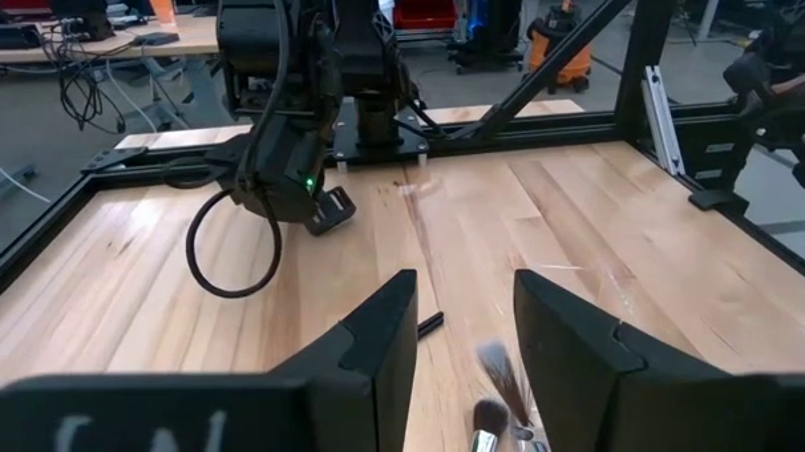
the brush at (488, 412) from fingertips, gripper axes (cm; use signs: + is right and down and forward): (3, 16, 12)
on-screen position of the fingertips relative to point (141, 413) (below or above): above
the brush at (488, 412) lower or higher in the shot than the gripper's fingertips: lower
